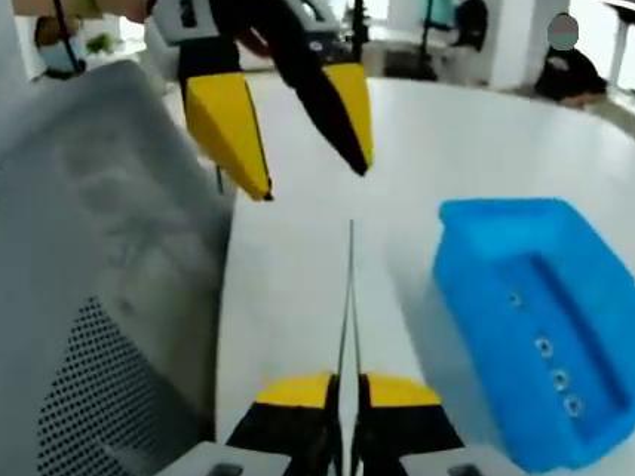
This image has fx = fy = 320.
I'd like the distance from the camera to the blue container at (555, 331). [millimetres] Maybe 160 mm.
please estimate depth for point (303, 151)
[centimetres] 34.8 cm, roughly.
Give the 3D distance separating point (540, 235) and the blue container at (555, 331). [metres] Around 0.082 m, point to point.
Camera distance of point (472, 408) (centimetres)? Depth: 13.5 cm.
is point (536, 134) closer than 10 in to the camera No
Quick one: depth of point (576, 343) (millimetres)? Roughly 150 mm from the viewpoint.
